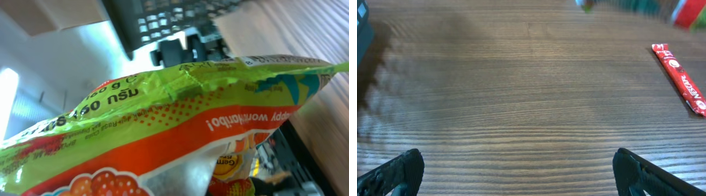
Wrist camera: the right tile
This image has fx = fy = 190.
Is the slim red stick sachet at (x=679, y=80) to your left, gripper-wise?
no
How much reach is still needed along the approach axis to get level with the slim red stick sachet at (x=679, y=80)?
22.3 centimeters more.
